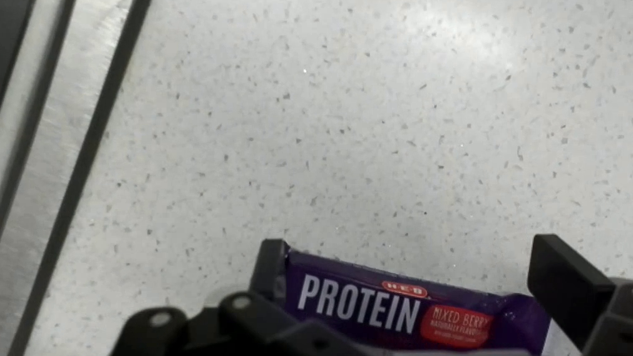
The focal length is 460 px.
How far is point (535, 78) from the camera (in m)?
0.21
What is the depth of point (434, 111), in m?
0.22
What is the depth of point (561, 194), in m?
0.23
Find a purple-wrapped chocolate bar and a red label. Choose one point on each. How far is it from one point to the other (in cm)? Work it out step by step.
Purple-wrapped chocolate bar: at (399, 313), depth: about 21.7 cm
Red label: at (454, 325), depth: about 21.8 cm
Offset across the image: about 2.8 cm
Depth offset = 21.8 - 21.7 = 0.1 cm
Distance = sqrt(offset across the image^2 + depth offset^2) = sqrt(2.8^2 + 0.1^2) = 2.8 cm
